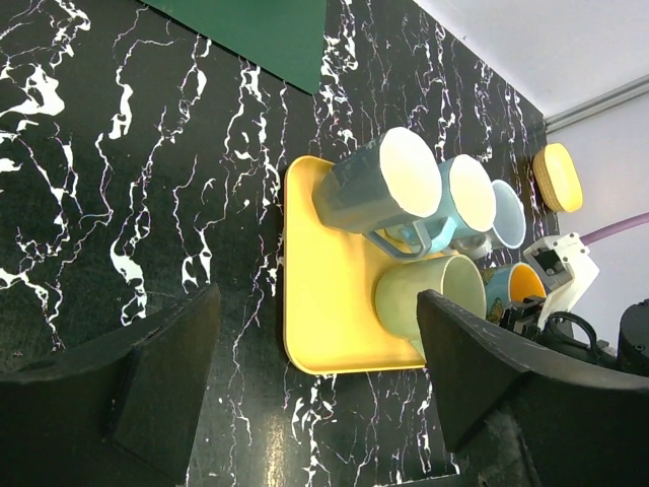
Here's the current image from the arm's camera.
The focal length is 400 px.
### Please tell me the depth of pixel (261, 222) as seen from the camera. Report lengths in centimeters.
38 centimeters

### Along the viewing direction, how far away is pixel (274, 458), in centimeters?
34 centimeters

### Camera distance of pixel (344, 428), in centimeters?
39 centimeters

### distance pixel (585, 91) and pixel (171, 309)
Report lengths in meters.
1.02 meters

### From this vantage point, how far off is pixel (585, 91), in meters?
0.85 meters

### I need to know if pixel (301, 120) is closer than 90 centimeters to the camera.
Yes

